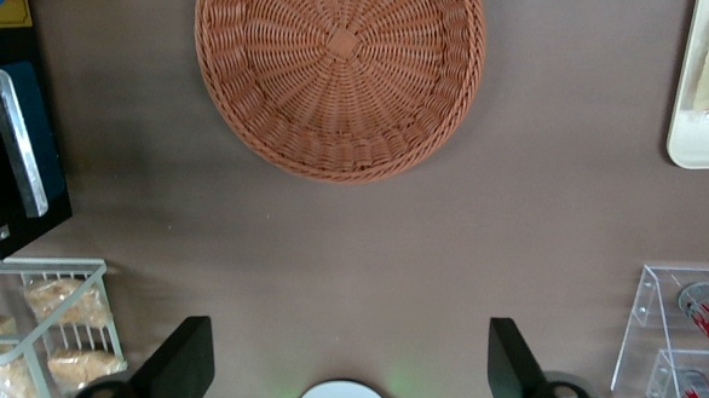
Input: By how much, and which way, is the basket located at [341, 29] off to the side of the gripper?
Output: left by 3.7 cm
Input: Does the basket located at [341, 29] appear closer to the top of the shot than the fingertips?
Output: yes
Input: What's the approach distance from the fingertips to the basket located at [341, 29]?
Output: 36.9 cm
